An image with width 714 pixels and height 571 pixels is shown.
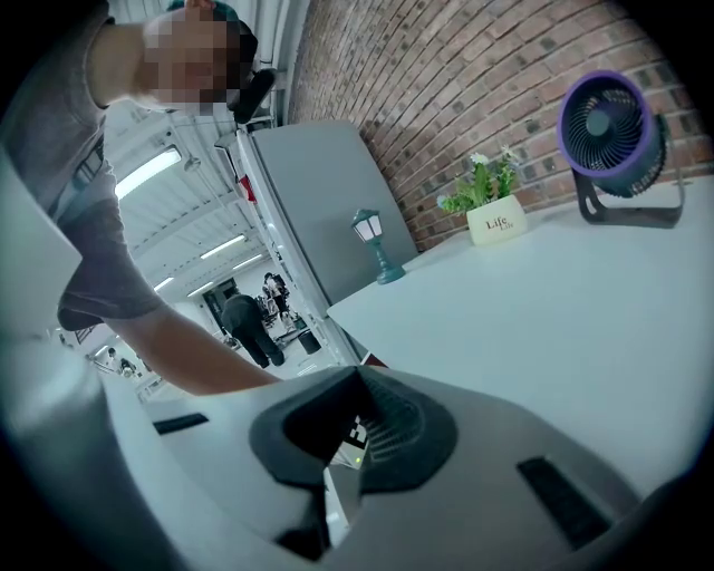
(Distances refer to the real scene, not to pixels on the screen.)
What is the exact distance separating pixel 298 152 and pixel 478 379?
32.44 inches

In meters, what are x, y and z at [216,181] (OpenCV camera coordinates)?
(-2.139, -1.590, 1.895)

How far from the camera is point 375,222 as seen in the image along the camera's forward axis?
1.219ft

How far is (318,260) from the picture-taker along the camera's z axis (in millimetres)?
591

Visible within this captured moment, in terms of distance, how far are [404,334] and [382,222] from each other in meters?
0.618

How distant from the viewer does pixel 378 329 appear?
20.8 centimetres

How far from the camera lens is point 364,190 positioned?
0.668 m

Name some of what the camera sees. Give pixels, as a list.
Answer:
- brick wall (446, 89)

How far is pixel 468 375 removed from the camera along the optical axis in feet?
0.289

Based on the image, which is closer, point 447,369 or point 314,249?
point 447,369

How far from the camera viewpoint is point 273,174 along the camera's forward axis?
527 millimetres

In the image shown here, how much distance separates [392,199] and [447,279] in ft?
2.024

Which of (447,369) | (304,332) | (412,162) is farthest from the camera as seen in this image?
(304,332)

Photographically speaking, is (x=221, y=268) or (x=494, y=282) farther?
(x=221, y=268)

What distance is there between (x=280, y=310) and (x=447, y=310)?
12.492 feet

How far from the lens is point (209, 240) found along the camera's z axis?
9.952 feet

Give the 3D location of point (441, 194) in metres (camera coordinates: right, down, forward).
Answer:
(0.338, -0.361, 0.586)

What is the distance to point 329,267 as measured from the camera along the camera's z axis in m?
0.606
